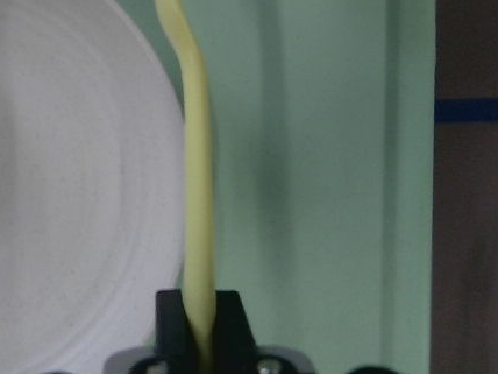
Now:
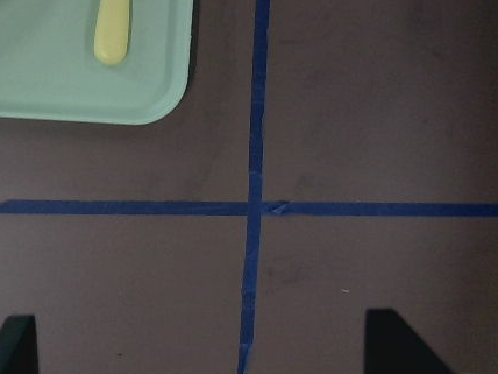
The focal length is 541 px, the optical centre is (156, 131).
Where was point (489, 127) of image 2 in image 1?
out of view
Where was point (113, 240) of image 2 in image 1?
out of view
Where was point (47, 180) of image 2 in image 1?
out of view
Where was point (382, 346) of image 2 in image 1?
on the gripper
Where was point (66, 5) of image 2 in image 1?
hidden
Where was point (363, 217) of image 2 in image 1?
out of view
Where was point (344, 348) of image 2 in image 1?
out of view
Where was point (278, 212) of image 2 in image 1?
out of view
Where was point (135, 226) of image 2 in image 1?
out of view
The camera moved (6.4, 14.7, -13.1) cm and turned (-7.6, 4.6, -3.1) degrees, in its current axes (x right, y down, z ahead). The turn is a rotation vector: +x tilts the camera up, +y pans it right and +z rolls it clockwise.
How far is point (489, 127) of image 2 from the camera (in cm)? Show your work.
Match in image 1: out of view, so can't triangulate
Depth by eye ≈ 39.7 cm
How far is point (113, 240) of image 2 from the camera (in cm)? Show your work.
Match in image 1: out of view, so can't triangulate
Depth by eye ≈ 38.4 cm
